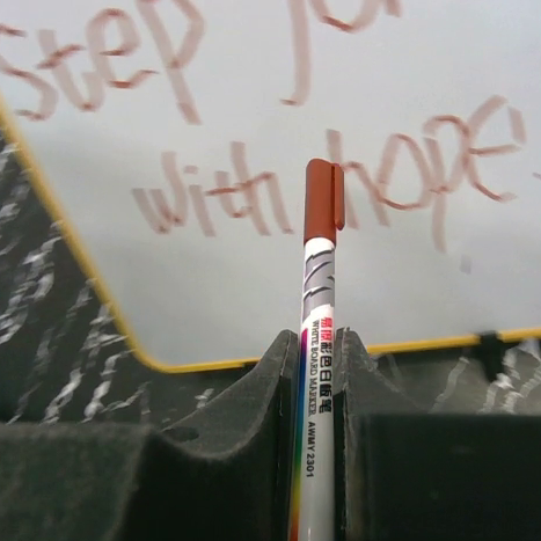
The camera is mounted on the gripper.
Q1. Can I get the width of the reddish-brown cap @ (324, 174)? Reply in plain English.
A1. Around 1.3 cm across.

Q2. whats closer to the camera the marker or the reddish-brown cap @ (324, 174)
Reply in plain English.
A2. Closer: the marker

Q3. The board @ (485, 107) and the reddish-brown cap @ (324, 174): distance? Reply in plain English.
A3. Roughly 10.7 cm in a straight line.

